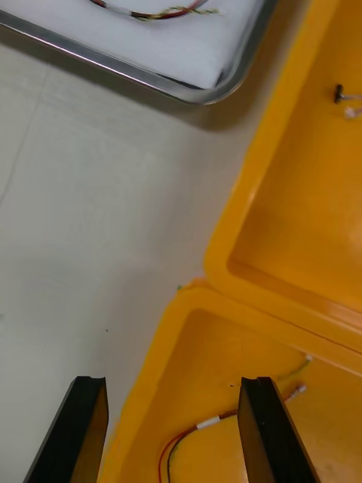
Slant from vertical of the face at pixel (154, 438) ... 88°
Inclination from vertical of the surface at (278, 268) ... 89°
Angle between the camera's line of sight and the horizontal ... 85°
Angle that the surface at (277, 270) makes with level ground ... 0°
